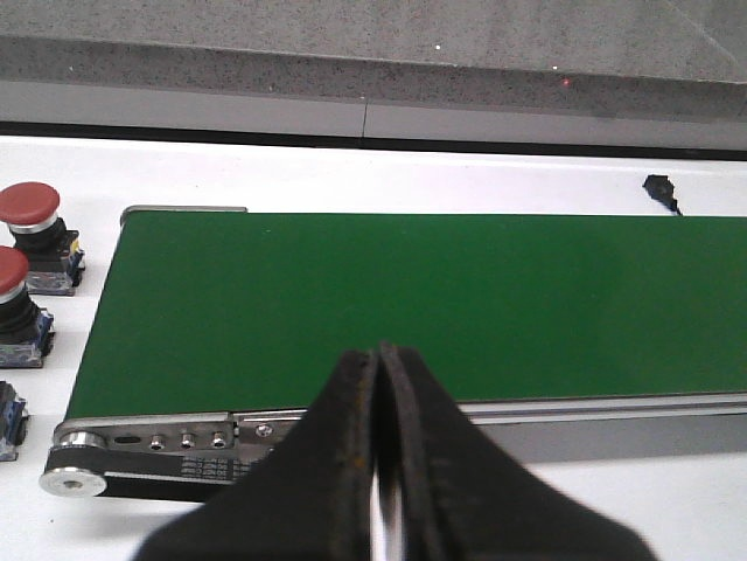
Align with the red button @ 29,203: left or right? left
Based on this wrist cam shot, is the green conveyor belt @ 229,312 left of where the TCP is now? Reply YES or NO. YES
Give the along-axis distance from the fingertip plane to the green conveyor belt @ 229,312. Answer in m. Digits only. 0.199
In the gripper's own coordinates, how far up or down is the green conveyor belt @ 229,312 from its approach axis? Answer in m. 0.072 down
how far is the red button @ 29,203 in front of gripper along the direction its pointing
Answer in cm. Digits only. 25.5
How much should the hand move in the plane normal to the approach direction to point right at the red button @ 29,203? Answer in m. 0.210 left, then 0.024 down
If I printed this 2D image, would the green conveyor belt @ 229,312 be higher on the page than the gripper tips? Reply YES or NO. YES
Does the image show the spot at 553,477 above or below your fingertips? below
